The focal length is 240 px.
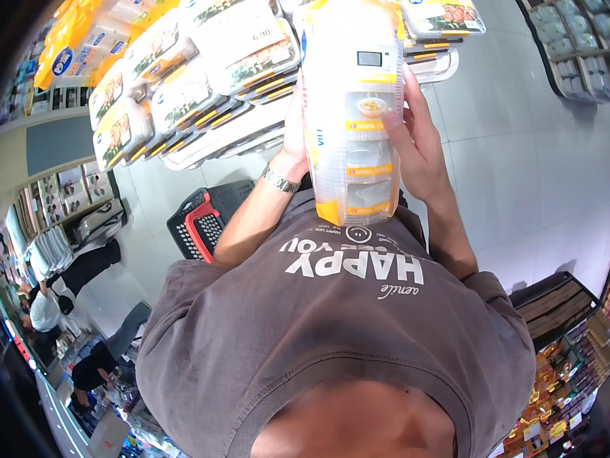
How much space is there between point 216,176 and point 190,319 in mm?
1632

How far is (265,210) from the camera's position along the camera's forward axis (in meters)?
0.356

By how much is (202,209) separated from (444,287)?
0.836 metres

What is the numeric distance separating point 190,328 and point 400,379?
0.185 metres

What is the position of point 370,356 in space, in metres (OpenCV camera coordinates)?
(0.047, 0.095, 0.151)

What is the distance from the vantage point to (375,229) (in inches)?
12.21

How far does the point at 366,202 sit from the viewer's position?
263 mm

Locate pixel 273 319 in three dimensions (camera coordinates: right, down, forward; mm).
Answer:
(-28, 74, 183)

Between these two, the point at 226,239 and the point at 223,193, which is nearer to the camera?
the point at 226,239

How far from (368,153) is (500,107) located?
177.4 cm

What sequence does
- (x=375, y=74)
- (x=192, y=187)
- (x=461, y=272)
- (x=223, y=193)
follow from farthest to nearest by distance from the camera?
1. (x=192, y=187)
2. (x=223, y=193)
3. (x=461, y=272)
4. (x=375, y=74)

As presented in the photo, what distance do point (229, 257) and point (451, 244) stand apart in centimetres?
35.1

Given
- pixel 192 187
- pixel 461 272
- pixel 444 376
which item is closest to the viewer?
pixel 444 376

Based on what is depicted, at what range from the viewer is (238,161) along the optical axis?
5.074 ft

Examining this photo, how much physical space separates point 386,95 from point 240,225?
283 millimetres

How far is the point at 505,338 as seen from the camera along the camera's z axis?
154mm

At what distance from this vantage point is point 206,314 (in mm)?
200

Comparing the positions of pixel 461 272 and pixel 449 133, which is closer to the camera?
pixel 461 272

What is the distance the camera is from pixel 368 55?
169 millimetres

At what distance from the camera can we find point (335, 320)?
6.45 inches

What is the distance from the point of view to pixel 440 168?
22.2 centimetres

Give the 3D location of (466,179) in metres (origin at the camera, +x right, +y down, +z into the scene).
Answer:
(1.097, -0.356, 1.302)
